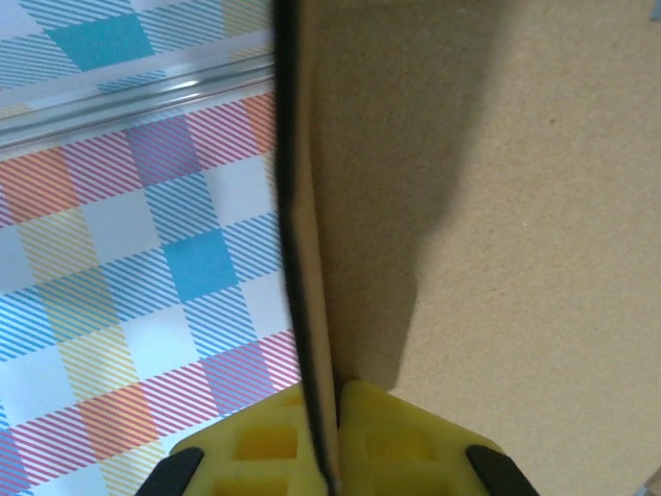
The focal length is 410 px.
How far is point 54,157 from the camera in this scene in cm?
56.1

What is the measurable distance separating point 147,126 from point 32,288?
0.274 metres

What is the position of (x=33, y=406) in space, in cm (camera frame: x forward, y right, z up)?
(55.1, -40.5, -21.8)

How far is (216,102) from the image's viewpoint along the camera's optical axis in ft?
1.977

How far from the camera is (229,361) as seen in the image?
59.8 cm

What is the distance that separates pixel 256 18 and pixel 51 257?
0.422 metres

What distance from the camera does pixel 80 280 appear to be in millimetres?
565

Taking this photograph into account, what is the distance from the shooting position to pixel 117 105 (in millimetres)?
555

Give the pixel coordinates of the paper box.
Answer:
[498, 205]

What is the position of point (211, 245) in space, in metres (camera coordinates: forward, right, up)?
(0.597, -0.174, 0.004)

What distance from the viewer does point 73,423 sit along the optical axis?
55.9cm

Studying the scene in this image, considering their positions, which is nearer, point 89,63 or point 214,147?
point 89,63

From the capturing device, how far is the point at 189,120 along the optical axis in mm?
595

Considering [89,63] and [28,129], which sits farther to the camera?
[28,129]

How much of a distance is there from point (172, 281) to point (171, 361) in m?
0.114

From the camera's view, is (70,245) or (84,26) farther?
(70,245)

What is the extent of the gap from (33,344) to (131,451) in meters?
0.201

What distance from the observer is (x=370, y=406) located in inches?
3.04
